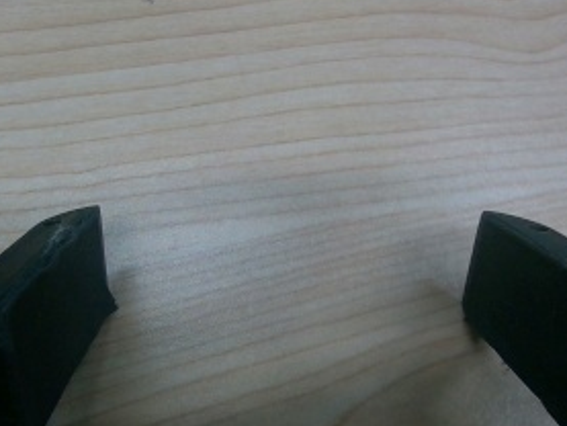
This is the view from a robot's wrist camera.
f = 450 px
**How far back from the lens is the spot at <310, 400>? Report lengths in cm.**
9.4

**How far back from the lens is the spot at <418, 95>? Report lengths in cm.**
13.5

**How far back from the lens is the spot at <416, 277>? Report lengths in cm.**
10.8

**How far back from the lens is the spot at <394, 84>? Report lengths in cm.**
13.6

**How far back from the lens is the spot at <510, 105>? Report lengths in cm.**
13.5

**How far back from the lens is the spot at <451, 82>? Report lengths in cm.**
13.8

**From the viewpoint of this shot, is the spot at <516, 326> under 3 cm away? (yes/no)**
No.

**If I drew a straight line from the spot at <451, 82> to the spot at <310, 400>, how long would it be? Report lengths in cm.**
10.1

